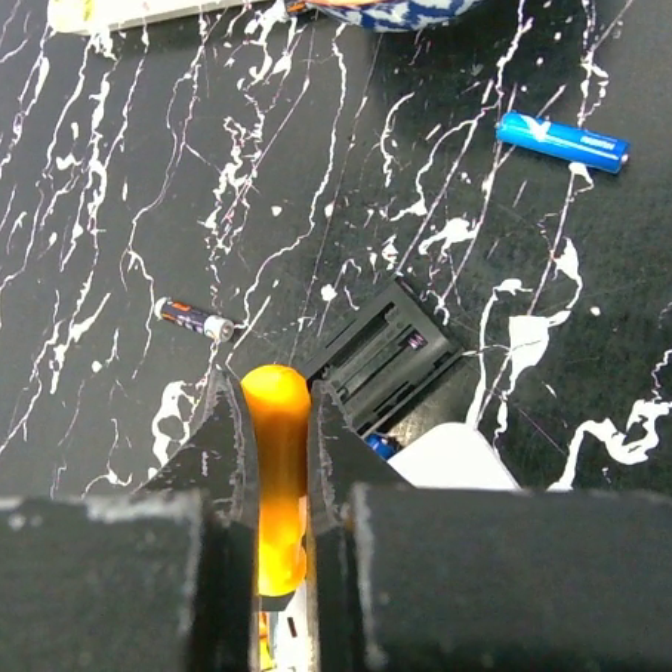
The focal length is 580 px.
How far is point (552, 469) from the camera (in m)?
0.185
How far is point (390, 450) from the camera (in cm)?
20.6
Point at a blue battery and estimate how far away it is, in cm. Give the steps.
Position in the image: (604, 153)
Endpoints: (497, 125), (626, 158)
Size in the image = sqrt((626 - 497)^2 + (158 - 125)^2) = 133 px
True size ≈ 4.4 cm
Depth = focal length * true size / size in the image = 580 * 4.4 / 133 = 19.2 cm
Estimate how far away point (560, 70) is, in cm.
20.8
